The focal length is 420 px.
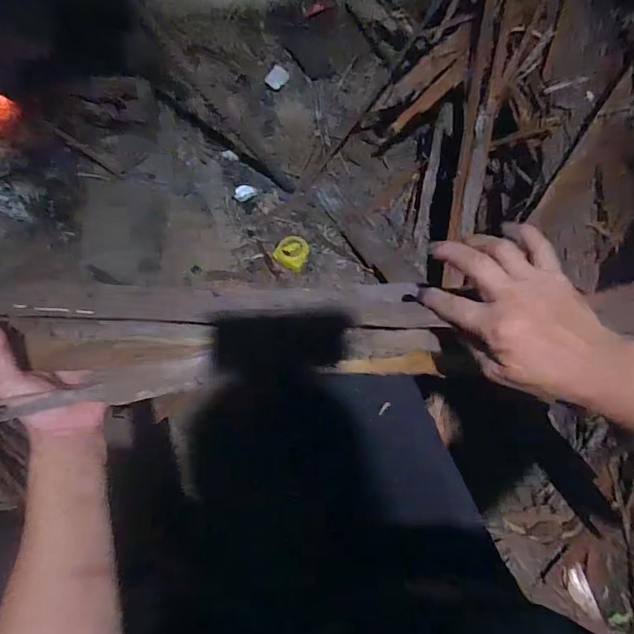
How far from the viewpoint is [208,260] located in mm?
936

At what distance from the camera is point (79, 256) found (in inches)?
35.85

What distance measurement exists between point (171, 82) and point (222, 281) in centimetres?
59.6

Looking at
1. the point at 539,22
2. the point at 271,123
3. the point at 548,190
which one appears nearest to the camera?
the point at 548,190

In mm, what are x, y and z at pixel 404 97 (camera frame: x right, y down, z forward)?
(181, -454, 874)

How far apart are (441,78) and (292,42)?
600 millimetres

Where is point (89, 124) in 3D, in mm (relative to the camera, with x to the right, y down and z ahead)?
(-534, -451, 979)

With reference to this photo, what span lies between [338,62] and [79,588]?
4.312ft

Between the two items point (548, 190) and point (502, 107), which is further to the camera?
point (502, 107)

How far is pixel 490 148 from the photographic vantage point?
82.4 centimetres

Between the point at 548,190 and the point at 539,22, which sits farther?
the point at 539,22

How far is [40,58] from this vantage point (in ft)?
3.051

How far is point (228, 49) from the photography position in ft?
3.943

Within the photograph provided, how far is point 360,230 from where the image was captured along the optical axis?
964mm

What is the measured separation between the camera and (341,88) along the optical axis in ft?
3.869

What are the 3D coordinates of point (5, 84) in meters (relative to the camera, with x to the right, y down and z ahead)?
(-0.689, -0.514, 0.921)

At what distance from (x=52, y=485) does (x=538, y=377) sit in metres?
0.384

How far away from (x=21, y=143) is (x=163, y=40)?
473mm

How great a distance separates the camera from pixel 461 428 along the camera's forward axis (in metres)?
0.794

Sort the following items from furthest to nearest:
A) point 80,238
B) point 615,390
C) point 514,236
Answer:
point 80,238
point 514,236
point 615,390

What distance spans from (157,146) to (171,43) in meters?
0.369

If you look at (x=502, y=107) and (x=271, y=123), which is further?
(x=271, y=123)

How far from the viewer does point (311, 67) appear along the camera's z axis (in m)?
1.210
